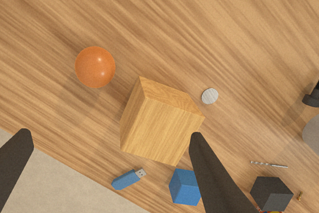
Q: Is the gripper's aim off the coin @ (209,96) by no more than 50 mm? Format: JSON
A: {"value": false}
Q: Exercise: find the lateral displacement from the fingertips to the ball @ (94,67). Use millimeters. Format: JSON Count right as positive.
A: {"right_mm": -23}
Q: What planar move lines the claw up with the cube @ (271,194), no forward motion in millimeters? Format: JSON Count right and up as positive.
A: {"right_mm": 196, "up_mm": -169}
